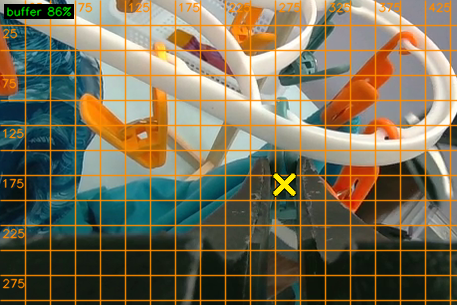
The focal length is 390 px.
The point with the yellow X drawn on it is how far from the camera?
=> 14.3 cm
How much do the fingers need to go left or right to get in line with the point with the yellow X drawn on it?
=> Right: 0.4 cm
